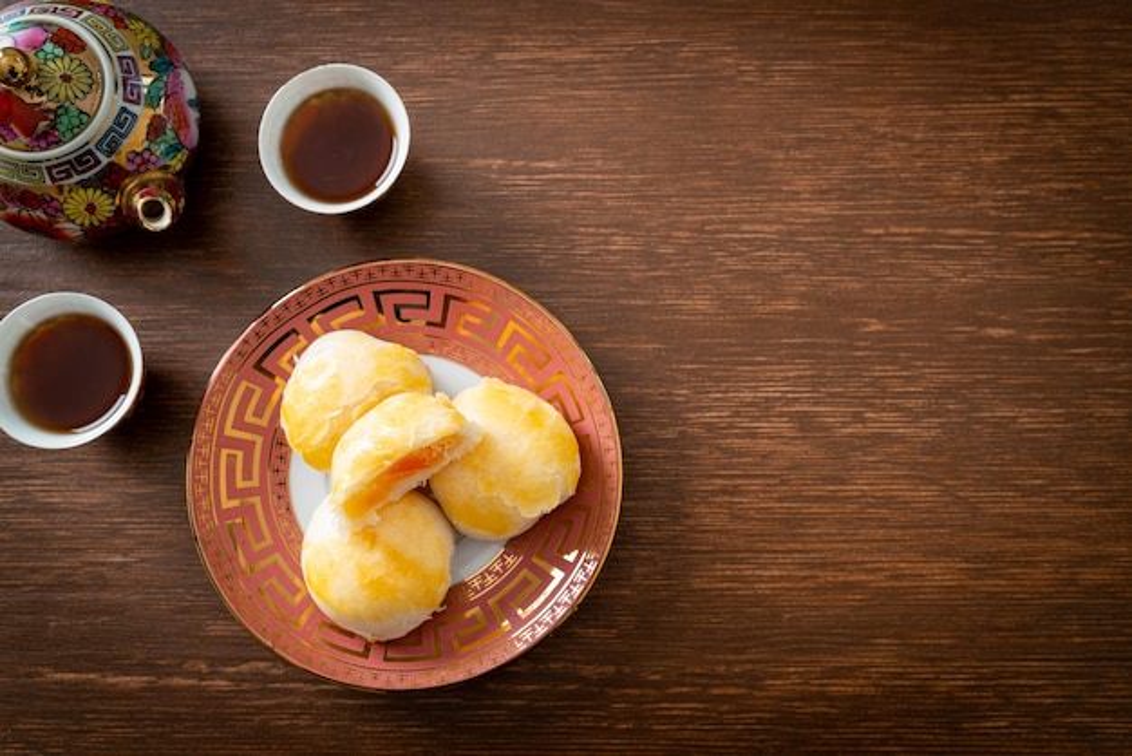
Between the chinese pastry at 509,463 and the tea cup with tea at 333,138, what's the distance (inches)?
The segment joining the chinese pastry at 509,463 and the tea cup with tea at 333,138 has a length of 6.0 in.
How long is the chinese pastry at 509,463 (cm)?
The real-world length of the chinese pastry at 509,463 comes to approximately 5.7 cm.
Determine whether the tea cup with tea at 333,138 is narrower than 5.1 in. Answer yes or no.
Yes.
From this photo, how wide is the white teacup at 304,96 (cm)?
The estimated width of the white teacup at 304,96 is 6.0 cm.
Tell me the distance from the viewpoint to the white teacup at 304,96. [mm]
From the viewpoint of this photo, the white teacup at 304,96 is 478 mm away.
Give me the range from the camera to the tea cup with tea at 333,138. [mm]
From the viewpoint of this photo, the tea cup with tea at 333,138 is 480 mm away.
